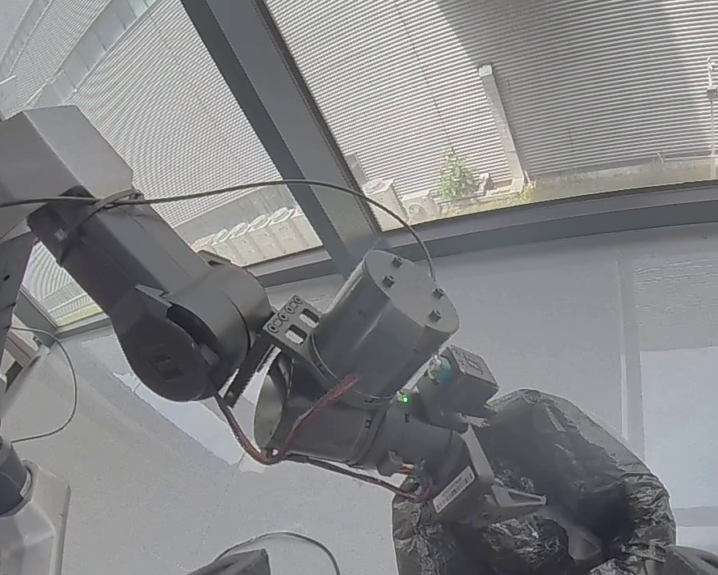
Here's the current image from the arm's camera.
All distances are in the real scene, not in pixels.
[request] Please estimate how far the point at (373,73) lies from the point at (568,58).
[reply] Estimated: 401 mm.
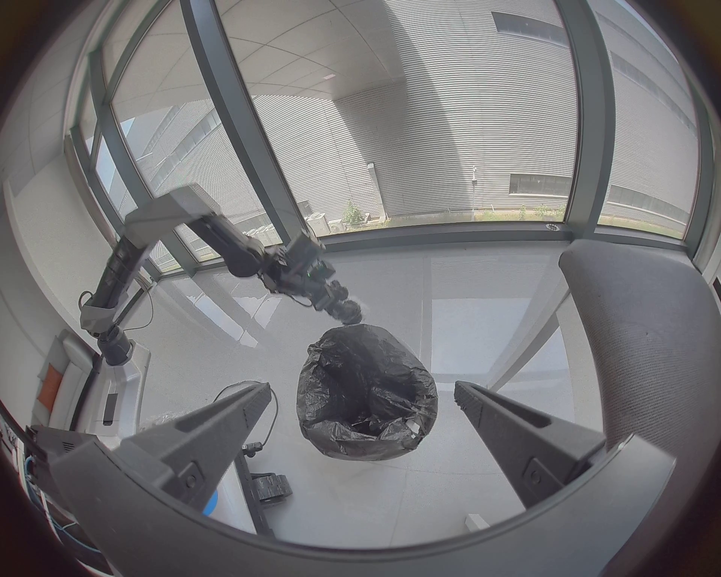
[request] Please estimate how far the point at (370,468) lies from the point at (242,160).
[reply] Estimated: 1155 mm.
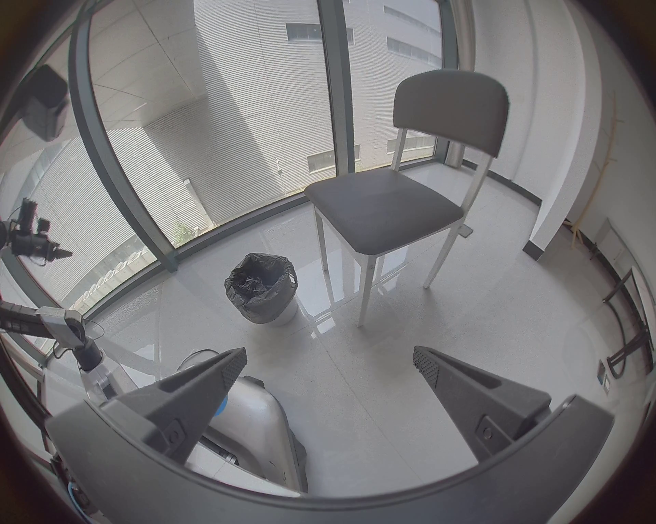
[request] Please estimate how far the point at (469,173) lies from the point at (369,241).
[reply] Estimated: 2166 mm.
